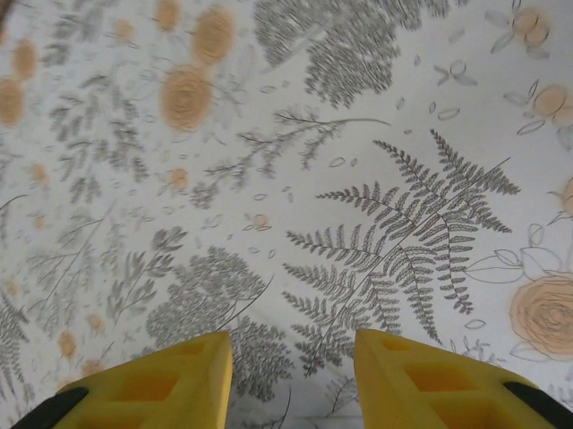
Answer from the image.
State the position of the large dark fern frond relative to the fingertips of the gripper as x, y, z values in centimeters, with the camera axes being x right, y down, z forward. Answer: (5.9, -1.6, 9.2)
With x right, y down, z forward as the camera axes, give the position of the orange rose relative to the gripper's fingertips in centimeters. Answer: (12.0, 1.2, 7.1)
